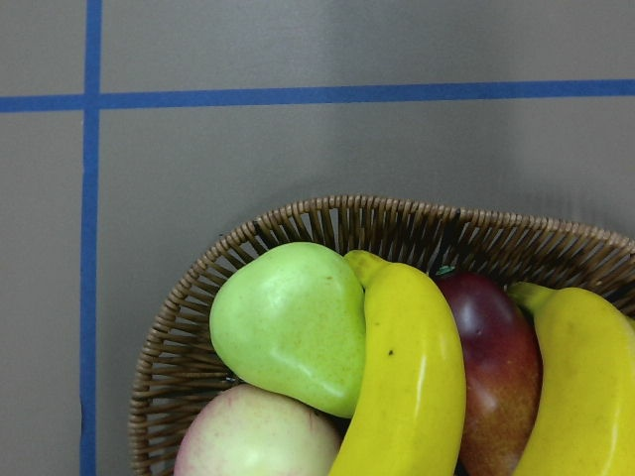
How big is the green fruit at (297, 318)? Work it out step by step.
Real size ≈ 7.1 cm
Edge pixels: (270, 390), (325, 246)
Size in the image = sqrt((325 - 270)^2 + (390 - 246)^2) = 154 px
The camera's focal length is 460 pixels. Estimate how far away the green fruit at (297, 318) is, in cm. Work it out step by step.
Depth = focal length * real size / size in the image = 460 * 7.1 / 154 = 21.2 cm
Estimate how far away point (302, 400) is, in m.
0.21
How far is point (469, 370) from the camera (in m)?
0.20
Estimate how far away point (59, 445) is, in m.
0.28
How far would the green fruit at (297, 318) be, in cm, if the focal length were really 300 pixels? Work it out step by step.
Depth = focal length * real size / size in the image = 300 * 7.1 / 154 = 13.8 cm
